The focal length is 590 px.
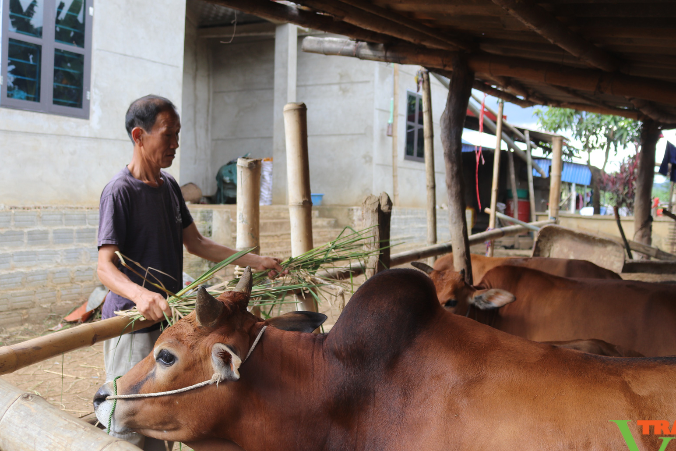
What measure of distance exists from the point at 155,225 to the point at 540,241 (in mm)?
5926

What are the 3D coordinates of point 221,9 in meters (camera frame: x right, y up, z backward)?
(-2.19, 4.05, -11.21)

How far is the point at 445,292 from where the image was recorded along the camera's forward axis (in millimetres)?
3867

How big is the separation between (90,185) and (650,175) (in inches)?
301

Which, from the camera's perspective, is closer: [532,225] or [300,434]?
[300,434]

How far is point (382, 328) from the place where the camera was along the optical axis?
6.46ft

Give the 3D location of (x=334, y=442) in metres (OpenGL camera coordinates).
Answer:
(-0.01, -0.73, -1.97)

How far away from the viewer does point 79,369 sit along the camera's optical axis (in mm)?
5802

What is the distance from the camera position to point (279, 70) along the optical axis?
35.1 feet

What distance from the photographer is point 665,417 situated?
1.58 metres

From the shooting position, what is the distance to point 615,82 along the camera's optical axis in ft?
14.5

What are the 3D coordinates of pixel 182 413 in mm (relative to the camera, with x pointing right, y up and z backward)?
(-541, -653, -2048)

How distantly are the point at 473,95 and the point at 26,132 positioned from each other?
11.0m

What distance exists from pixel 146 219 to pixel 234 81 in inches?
387

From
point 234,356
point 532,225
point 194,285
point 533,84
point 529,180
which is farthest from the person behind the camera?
point 529,180

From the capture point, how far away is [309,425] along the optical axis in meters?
2.01

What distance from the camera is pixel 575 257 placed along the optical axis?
7.67 m

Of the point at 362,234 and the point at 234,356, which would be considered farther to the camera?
the point at 362,234

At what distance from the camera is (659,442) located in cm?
155

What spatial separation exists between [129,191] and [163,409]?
1.22 metres

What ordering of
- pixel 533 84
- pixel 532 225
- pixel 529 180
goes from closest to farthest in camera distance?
pixel 533 84 → pixel 532 225 → pixel 529 180

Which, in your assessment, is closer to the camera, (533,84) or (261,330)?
(261,330)

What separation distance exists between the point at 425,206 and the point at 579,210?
10509 mm
